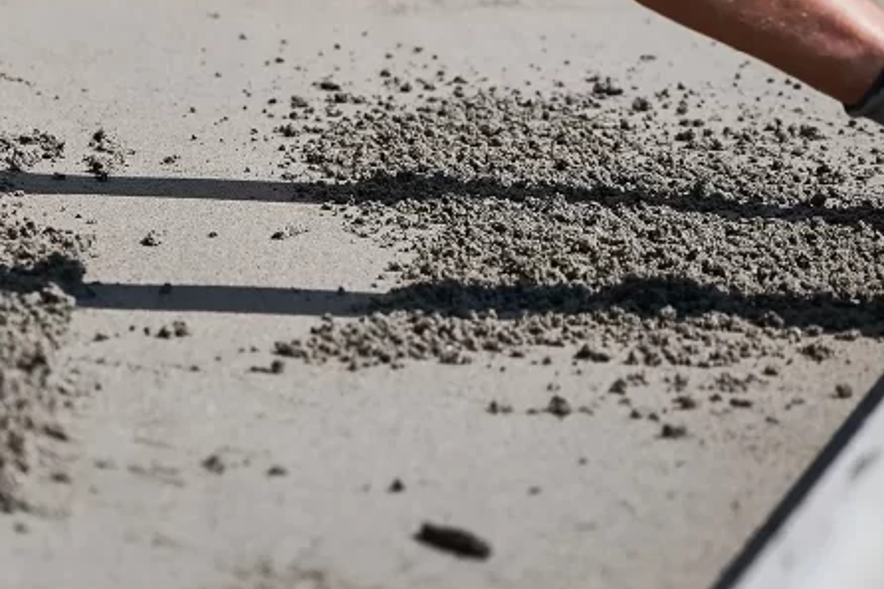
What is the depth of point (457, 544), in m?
2.67
